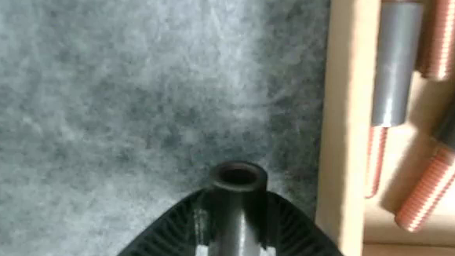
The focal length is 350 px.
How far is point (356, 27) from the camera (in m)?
0.083
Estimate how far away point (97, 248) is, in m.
0.144
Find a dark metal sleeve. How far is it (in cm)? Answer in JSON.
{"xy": [401, 16], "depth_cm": 10.1}
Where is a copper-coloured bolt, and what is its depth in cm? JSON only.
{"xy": [446, 162], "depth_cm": 11.5}
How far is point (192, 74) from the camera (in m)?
0.125
